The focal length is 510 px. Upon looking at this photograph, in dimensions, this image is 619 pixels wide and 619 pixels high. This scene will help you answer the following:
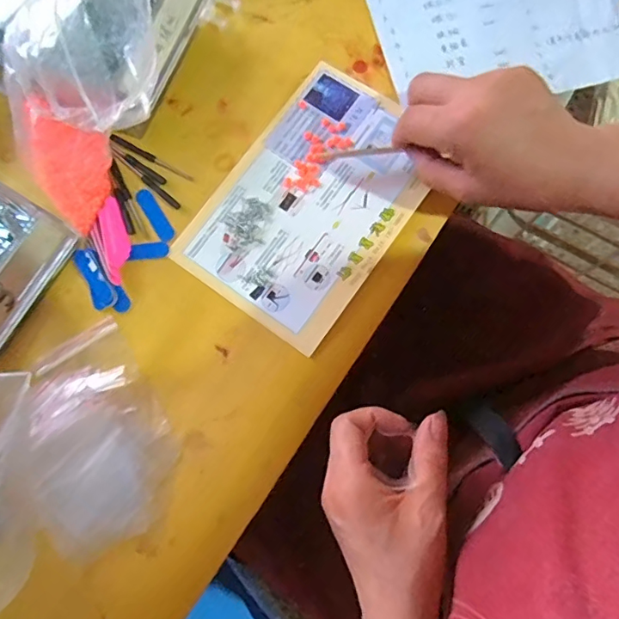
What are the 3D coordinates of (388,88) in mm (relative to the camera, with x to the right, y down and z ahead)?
(65, -182, 419)

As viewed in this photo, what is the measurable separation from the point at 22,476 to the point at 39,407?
4.9cm

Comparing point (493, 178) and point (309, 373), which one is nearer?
point (493, 178)

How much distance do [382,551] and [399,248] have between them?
212 millimetres

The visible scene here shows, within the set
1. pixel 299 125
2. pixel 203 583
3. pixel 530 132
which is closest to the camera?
pixel 530 132

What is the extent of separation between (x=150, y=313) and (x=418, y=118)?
0.780 feet

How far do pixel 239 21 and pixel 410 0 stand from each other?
148 millimetres

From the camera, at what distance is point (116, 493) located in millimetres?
359

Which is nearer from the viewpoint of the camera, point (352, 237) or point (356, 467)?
point (356, 467)

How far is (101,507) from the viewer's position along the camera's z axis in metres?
0.356

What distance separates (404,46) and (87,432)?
0.393 metres

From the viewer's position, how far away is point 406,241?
0.393 metres

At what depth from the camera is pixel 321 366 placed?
37.7 cm

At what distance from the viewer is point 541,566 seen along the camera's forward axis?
25.9 cm

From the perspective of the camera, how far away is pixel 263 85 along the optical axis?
42.8cm

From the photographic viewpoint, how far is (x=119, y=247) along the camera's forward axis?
0.396 m

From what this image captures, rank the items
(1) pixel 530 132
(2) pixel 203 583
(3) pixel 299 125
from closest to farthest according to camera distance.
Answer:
(1) pixel 530 132, (2) pixel 203 583, (3) pixel 299 125

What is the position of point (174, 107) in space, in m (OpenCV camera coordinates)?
(-0.113, -0.169, 0.426)

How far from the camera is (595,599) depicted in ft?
0.748

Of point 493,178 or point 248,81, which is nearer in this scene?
point 493,178

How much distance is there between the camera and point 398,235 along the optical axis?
1.284 ft

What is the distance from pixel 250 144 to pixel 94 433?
0.830 ft

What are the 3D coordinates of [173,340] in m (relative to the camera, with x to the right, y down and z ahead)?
(-0.103, 0.024, 0.384)
